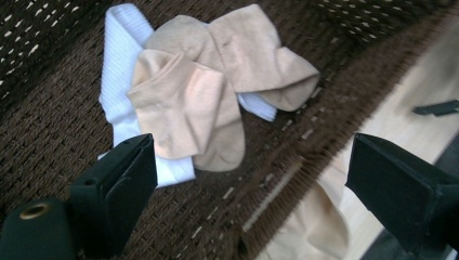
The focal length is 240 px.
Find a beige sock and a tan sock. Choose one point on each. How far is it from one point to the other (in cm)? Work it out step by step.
Beige sock: at (266, 69), depth ≈ 22.6 cm
Tan sock: at (174, 94), depth ≈ 20.4 cm
Difference in the image plane ≈ 8.8 cm
Depth difference = 22.6 − 20.4 = 2.2 cm
Straight-line distance = √(difference in the image plane² + depth difference²) = √(8.8² + 2.2²) = 9.1 cm
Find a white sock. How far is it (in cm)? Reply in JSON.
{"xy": [128, 28], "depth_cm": 22.9}
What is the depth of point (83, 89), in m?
0.244
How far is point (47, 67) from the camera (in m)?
0.241
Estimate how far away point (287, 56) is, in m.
0.230
